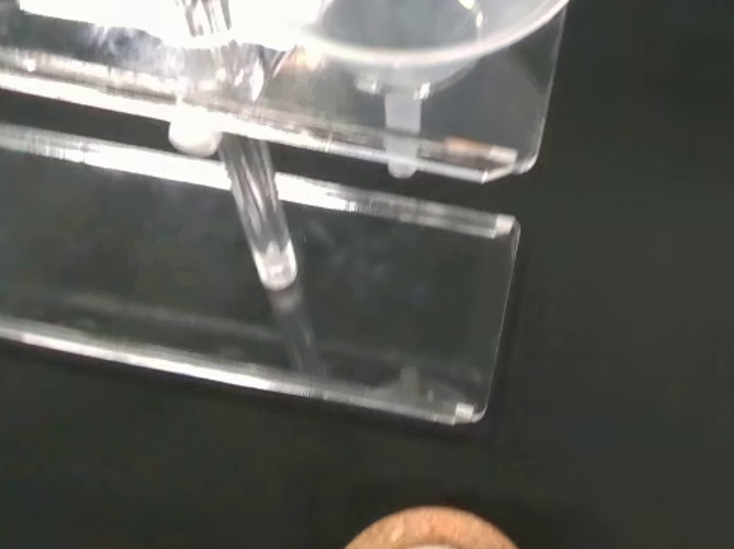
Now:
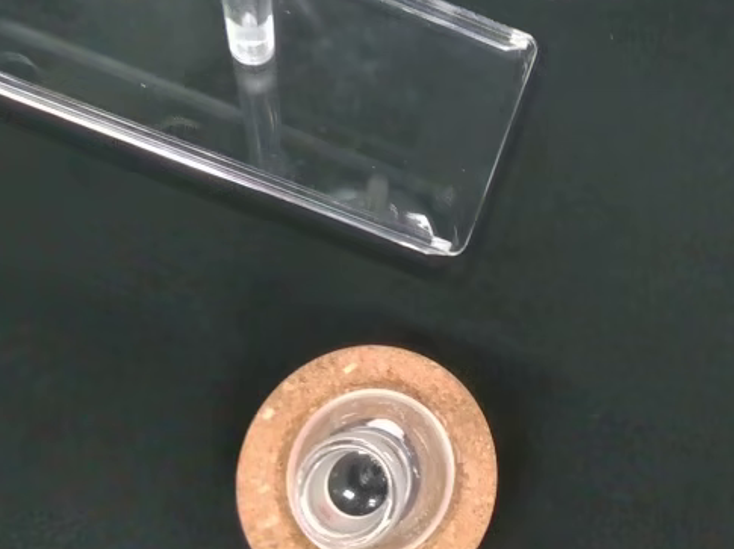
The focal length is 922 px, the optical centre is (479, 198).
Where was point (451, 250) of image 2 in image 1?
[473, 416]
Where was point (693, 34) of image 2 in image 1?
[652, 191]
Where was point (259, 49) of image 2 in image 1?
[284, 273]
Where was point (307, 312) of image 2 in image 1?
[356, 495]
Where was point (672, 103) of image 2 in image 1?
[645, 253]
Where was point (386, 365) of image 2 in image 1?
[429, 525]
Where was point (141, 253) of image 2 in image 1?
[206, 468]
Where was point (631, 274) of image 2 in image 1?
[640, 410]
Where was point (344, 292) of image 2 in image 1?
[386, 472]
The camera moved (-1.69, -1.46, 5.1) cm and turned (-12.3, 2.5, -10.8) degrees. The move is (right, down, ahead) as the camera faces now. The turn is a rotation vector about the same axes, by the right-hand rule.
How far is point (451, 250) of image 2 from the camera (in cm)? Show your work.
Match in image 1: (473, 416)
Lens distortion: small
Without the rotation = (473, 416) rotated by (12.3, -2.5, 10.8) degrees = (412, 207)
Parallax in y = 207 − 250 = -43 px
Pixels from centre = 207 − 198 = 9 px
Depth = (focal length × move down − pixels from centre × move ahead) ÷ parallax = (922 × (-1.46) − 9 × 5.1) ÷ (-43) = (-1346.12 − 45.9) ÷ (-43) = -1392.02 ÷ (-43) = 32.4 cm
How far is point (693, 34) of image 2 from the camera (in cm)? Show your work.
Match in image 1: (652, 191)
Lens distortion: small
Without the rotation = (652, 191) rotated by (12.3, -2.5, 10.8) degrees = (631, 21)
Parallax in x = 631 − 693 = -62 px
Pixels from centre = 631 − 479 = 152 px
Depth = (focal length × move right − pixels from centre × move ahead) ÷ parallax = (922 × (-1.69) − 152 × 5.1) ÷ (-62) = (-1558.18 − 775.2) ÷ (-62) = -2333.38 ÷ (-62) = 37.6 cm
